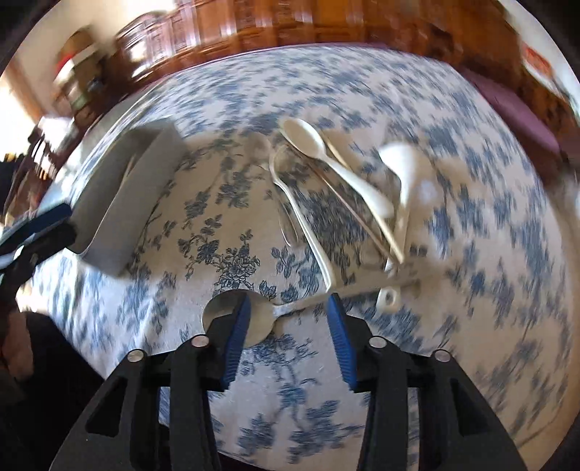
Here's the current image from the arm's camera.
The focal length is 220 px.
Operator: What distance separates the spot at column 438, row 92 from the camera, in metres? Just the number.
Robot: 0.267
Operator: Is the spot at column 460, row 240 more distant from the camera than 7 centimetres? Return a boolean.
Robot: True
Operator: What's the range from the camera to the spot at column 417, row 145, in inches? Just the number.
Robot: 8.1
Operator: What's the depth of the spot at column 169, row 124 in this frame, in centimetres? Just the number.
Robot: 21.7
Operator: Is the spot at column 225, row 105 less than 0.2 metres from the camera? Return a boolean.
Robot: False
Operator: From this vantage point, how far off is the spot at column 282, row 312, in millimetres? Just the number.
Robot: 151
